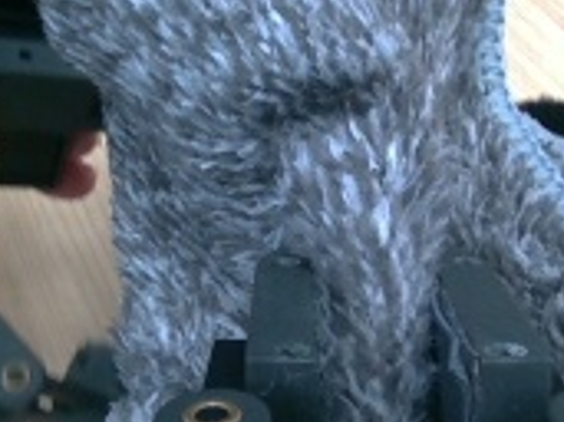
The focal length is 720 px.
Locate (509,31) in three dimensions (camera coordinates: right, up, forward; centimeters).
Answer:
(9.2, 7.2, 29.2)

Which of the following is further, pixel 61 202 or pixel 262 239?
pixel 61 202

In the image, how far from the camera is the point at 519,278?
0.11 m

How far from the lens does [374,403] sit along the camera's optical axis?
0.08 meters

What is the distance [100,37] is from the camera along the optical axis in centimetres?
10.1

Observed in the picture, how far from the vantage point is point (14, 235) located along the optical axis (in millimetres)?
271

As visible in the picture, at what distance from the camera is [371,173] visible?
91 millimetres

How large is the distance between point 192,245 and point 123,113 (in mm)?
22

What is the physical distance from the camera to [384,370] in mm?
85

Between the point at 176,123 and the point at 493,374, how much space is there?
5.3cm

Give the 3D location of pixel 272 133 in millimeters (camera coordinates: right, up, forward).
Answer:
(-1, 10, 97)

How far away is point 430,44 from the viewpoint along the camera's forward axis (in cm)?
9.9

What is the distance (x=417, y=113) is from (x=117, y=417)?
0.214 feet

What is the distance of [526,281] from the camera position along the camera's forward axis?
0.346 feet

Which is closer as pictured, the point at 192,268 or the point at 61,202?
the point at 192,268

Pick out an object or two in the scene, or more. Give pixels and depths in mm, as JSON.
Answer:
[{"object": "shaggy grey cloth", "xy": [321, 97], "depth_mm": 94}]

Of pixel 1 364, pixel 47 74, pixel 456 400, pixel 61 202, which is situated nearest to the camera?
pixel 456 400

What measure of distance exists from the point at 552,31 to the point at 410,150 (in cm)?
22.7
